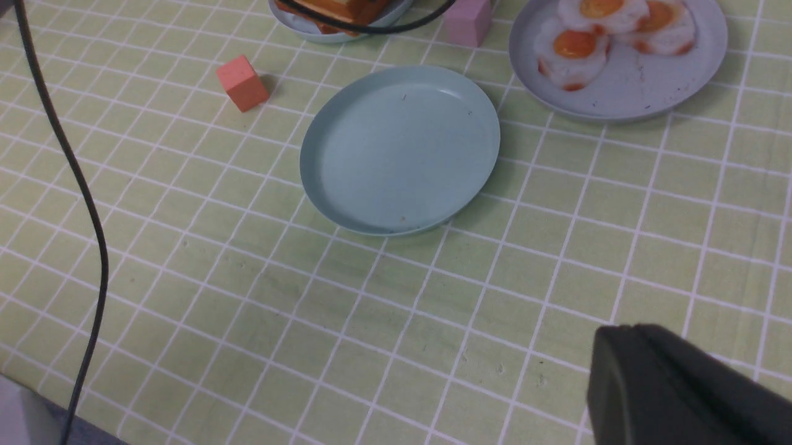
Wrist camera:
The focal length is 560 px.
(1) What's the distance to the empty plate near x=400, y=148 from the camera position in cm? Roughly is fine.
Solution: roughly 53 cm
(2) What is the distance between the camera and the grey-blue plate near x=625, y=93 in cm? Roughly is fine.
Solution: roughly 49 cm
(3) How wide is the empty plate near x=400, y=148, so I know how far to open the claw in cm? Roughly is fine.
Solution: roughly 19 cm
